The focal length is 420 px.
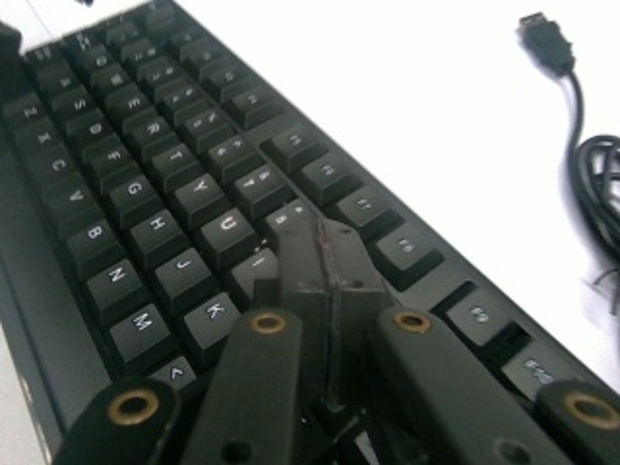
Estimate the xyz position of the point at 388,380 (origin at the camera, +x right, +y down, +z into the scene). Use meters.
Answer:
(0.012, 0.023, 0.065)

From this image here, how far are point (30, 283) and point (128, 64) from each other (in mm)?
110

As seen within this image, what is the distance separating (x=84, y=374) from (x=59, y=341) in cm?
1.4

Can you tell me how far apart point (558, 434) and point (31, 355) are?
12.8 cm

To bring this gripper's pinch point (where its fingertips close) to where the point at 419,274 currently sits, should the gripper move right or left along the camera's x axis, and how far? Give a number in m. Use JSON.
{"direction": "right", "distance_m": 0.033}

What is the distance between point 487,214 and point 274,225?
0.283ft

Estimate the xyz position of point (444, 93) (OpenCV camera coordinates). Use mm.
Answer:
(64, -66, 207)

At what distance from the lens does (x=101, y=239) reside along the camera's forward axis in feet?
0.434

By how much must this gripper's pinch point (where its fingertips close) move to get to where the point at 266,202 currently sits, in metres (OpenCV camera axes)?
(-0.014, -0.016, 0.028)

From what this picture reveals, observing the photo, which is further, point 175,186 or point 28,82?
point 28,82

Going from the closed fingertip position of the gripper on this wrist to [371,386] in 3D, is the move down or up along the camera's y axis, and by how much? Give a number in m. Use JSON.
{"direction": "down", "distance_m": 0.022}

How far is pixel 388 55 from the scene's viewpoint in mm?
223

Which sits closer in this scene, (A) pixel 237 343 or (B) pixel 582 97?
(A) pixel 237 343

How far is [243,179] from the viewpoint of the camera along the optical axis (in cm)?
14.5

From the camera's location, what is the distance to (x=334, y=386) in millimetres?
80

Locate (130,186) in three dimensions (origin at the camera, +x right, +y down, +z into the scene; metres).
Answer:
(-0.063, -0.016, 0.144)

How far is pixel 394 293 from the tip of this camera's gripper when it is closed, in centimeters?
3.0

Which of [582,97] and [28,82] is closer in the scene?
[28,82]

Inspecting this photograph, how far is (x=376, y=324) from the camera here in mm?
72

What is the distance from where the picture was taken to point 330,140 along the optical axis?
15.9 cm

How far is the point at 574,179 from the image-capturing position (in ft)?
0.574

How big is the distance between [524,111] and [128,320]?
0.191 meters

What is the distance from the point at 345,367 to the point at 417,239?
64mm

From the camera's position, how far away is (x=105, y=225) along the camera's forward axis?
5.33 inches

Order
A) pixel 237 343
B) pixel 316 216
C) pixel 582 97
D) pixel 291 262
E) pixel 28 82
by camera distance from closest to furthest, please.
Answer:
pixel 237 343
pixel 291 262
pixel 316 216
pixel 28 82
pixel 582 97

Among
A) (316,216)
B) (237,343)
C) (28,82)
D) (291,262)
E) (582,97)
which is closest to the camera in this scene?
(237,343)

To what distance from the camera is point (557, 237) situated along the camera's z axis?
0.163 meters
